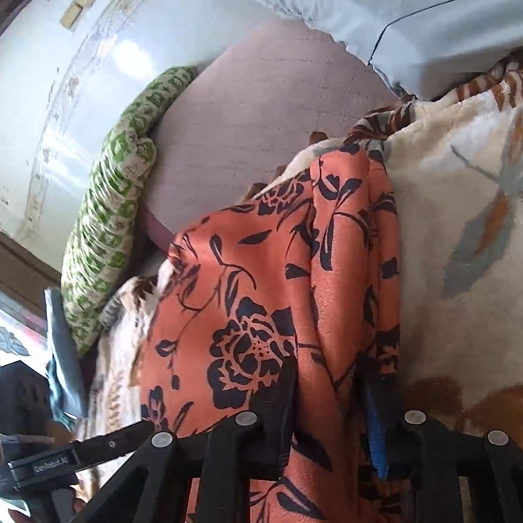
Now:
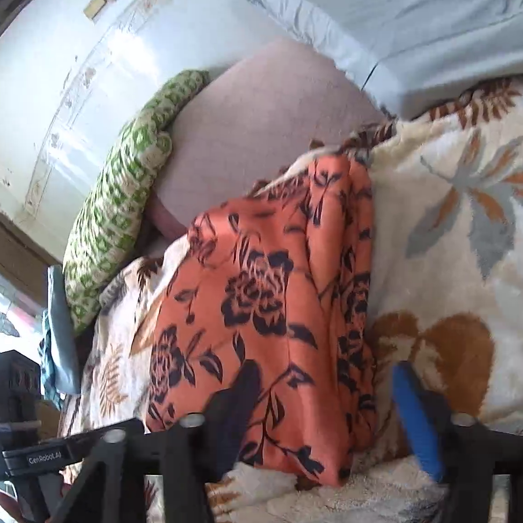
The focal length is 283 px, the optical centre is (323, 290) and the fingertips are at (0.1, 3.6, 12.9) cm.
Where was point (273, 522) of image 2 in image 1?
out of view
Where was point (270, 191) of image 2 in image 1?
[261, 200]
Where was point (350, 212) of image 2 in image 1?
[369, 236]
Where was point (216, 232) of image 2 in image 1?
[198, 256]
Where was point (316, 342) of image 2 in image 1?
[327, 458]
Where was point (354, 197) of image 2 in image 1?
[373, 211]
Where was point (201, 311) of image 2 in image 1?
[186, 375]
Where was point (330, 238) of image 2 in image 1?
[346, 287]
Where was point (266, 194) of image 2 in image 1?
[256, 204]
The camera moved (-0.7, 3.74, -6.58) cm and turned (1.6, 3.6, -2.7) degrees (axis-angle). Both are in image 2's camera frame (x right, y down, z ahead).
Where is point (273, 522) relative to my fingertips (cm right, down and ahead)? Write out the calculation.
Same point in image 1: out of view, so can't triangulate
Estimated depth ≈ 14.3 cm
Right of the camera ≈ -3.4 cm
Down from the camera ≈ 15.9 cm
From the fingertips = (right, down, depth) − fingertips = (-3.4, 15.9, 14.3) − (0.1, 3.6, 12.9) = (-3.5, 12.3, 1.4) cm
Would closing now pinch that exact spot? no
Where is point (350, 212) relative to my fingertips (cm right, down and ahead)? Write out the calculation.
Same point in image 1: (369, 236)
Lens distortion: too large to triangulate
Estimated depth ≈ 22.9 cm
Right of the camera ≈ 2.2 cm
Down from the camera ≈ -6.6 cm
From the fingertips = (right, down, depth) − fingertips = (2.2, -6.6, 22.9) − (0.1, 3.6, 12.9) = (2.1, -10.2, 10.0) cm
Would closing now pinch that exact spot? no
